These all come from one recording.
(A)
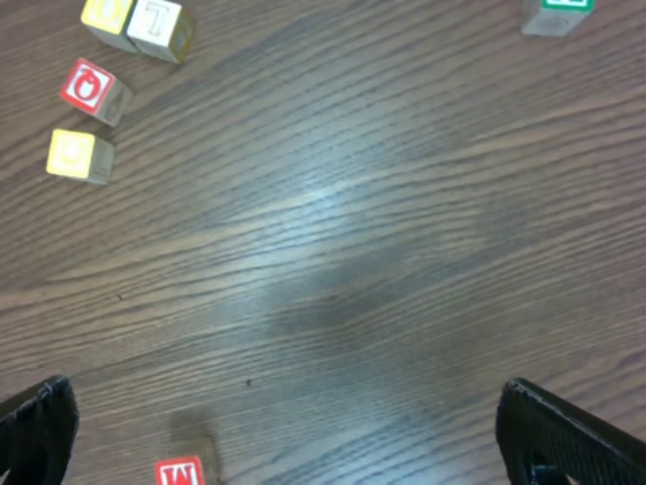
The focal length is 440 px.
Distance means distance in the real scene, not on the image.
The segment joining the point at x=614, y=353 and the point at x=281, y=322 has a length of 21.7 centimeters.
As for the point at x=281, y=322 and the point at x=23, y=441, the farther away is the point at x=281, y=322.
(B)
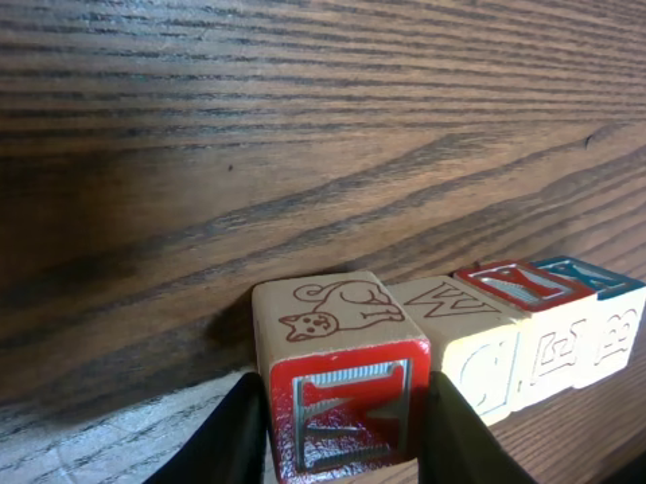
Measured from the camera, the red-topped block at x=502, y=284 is 12.6 centimeters away.
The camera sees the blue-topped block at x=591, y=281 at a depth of 13.6 centimeters.
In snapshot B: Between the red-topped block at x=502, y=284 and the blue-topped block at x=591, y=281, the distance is 3.5 centimeters.
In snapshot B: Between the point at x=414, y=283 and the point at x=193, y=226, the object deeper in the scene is the point at x=414, y=283.
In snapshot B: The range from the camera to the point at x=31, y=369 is 8.4 centimeters.
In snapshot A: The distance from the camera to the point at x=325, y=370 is 30.0 centimeters.
